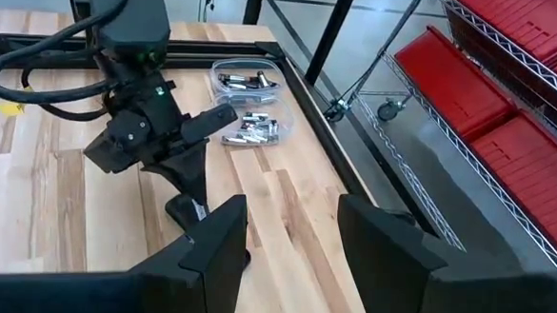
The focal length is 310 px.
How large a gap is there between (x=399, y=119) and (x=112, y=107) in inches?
79.61

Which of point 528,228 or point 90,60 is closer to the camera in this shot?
point 90,60

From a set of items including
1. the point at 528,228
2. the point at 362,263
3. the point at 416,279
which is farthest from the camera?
the point at 528,228

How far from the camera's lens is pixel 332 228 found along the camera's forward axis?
493 millimetres

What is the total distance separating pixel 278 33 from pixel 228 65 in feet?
6.56

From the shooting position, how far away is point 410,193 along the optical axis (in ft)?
5.37

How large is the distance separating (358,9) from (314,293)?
3.41 metres

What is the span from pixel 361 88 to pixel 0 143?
5.891 feet

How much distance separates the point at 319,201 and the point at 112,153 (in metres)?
0.33

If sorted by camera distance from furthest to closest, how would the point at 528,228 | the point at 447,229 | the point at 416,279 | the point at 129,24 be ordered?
the point at 447,229 > the point at 528,228 > the point at 129,24 > the point at 416,279

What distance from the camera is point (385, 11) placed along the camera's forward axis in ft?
11.28

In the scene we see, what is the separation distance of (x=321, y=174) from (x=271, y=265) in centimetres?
19.9

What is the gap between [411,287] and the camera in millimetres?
64

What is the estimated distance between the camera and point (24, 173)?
0.40 meters

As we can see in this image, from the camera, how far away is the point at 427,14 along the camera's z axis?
315.1 cm

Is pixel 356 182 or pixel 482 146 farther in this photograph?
pixel 482 146

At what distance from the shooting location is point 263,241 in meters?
0.45

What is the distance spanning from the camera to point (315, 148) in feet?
1.97

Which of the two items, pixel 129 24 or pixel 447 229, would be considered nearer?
pixel 129 24

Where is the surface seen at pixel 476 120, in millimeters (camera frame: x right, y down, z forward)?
(784, -143, 1244)

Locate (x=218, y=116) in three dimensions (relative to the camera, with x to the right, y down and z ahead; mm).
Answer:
(-65, -43, 330)

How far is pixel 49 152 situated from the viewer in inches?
16.94

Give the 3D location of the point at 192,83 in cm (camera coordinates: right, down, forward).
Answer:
(-17.4, -14.8, 61.6)
